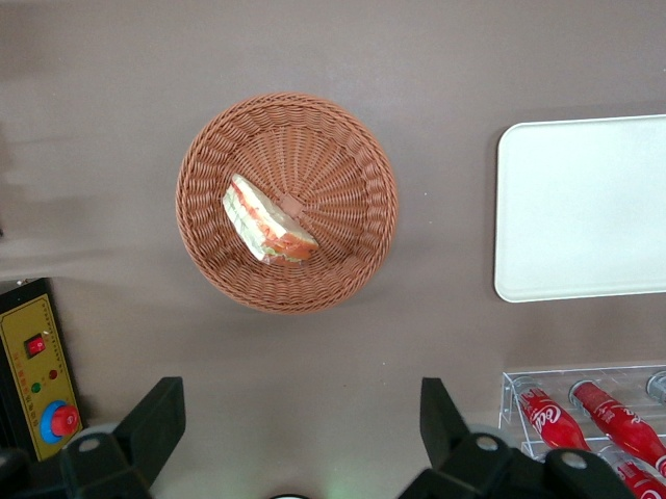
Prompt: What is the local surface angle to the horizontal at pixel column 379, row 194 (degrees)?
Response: 60°.

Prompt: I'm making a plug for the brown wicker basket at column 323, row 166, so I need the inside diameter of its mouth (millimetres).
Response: 274 mm.

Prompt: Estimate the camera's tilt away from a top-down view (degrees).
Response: 12°.

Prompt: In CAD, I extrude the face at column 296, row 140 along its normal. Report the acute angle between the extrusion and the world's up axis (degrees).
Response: 1°.

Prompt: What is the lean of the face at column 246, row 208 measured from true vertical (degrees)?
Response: 41°.

